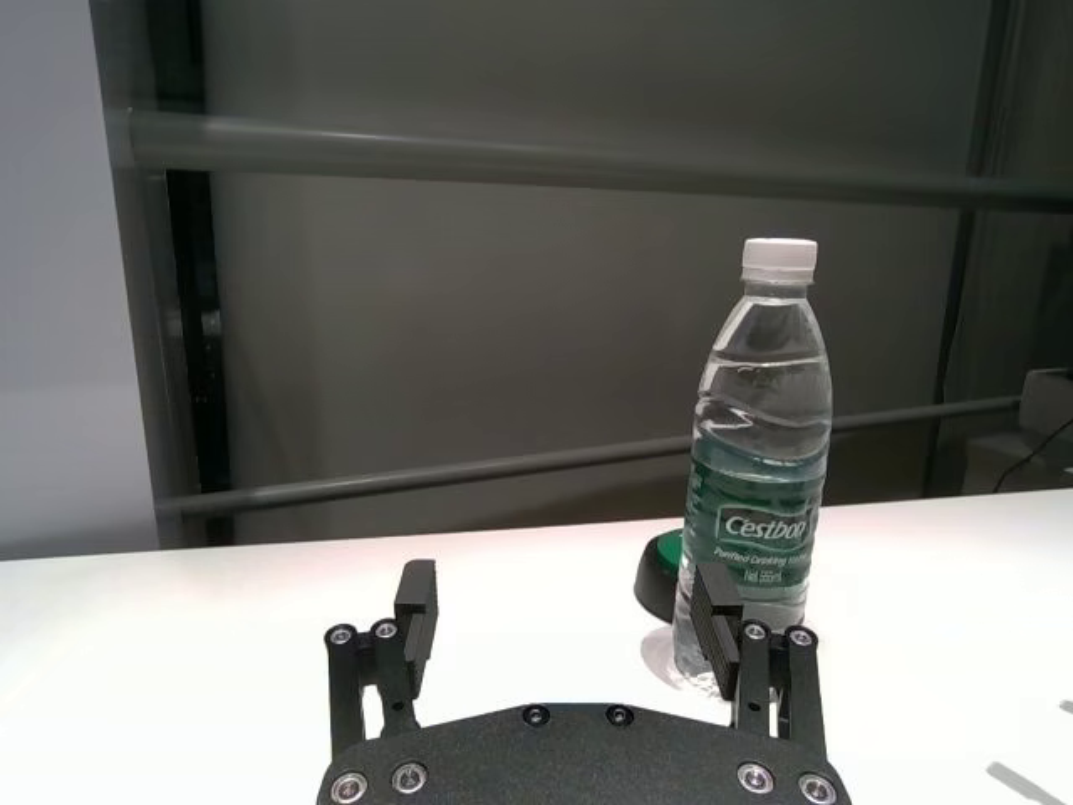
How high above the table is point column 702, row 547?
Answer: approximately 3.2 inches
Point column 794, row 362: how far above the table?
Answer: approximately 6.8 inches
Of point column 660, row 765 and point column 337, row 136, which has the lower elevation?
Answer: point column 660, row 765
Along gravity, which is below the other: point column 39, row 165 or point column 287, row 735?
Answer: point column 287, row 735
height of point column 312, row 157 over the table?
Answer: approximately 11.7 inches
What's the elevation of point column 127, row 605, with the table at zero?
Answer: approximately 0.0 inches
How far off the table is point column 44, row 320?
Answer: approximately 6.5 inches
